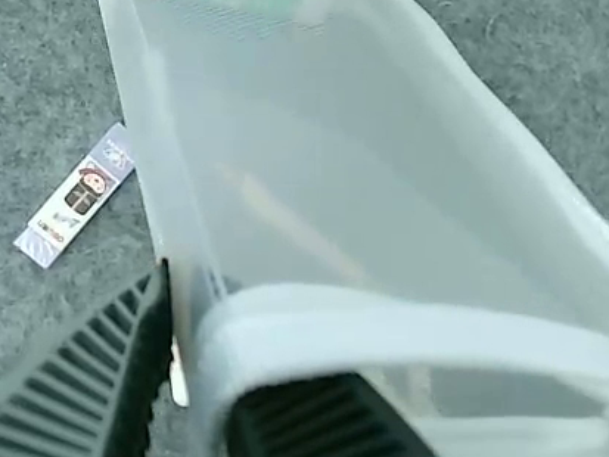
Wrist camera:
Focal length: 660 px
how far is it the translucent white pouch seen at [363, 180] to the small printed strip seen at [75, 198]
4.3 inches
How big is the depth gap between the translucent white pouch seen at [363, 180] and point [77, 358]?
5.1 inches
Estimate the real-world distance between point [15, 95] and point [275, 2].
4.1 inches
